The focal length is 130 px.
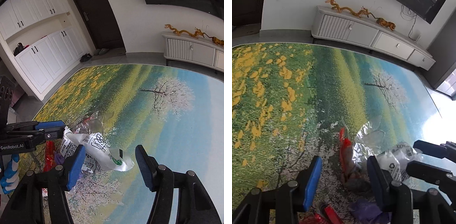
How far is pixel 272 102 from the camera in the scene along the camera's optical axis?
159 mm

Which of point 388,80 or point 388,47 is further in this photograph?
point 388,47

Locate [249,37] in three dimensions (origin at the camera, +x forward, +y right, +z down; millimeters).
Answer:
(1026, -1087, -908)

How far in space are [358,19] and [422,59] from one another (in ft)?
3.738

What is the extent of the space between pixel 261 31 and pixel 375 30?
1.245 metres

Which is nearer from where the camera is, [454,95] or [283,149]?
[283,149]

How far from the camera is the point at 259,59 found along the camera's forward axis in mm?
202

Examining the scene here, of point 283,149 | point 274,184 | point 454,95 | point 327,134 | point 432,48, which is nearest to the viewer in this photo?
point 274,184

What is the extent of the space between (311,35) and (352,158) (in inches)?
59.47

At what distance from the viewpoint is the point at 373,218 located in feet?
0.307

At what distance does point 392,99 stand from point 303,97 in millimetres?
169

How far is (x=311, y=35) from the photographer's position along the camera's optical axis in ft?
4.121

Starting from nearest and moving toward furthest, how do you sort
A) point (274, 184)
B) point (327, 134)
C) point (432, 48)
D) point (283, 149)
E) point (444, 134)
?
point (274, 184) < point (283, 149) < point (327, 134) < point (444, 134) < point (432, 48)

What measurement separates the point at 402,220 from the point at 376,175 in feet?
0.136

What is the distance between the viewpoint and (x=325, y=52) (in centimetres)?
27.3

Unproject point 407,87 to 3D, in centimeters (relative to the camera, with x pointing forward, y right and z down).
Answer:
(30.7, 16.4, -6.7)

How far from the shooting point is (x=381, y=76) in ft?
0.938

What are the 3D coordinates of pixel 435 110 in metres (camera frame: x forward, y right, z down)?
(0.310, 0.267, -0.012)

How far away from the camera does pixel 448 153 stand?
0.131 meters

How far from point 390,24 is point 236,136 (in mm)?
1680

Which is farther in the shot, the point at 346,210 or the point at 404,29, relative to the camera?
the point at 404,29

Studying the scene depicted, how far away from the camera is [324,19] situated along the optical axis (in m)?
0.933

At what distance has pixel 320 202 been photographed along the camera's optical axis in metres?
0.108
